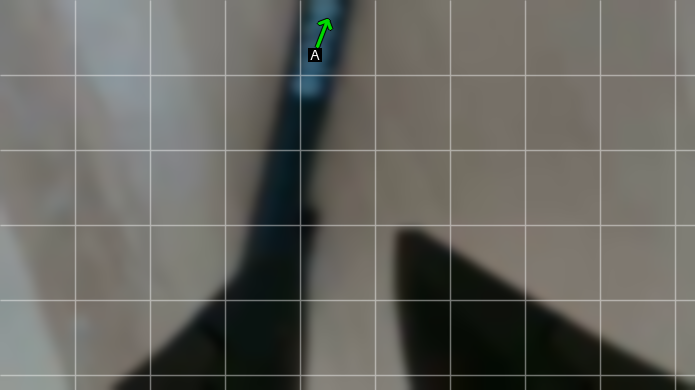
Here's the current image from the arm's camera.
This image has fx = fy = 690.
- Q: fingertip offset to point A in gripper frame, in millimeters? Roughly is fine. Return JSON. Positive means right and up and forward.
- {"right_mm": -1, "up_mm": 30, "forward_mm": 35}
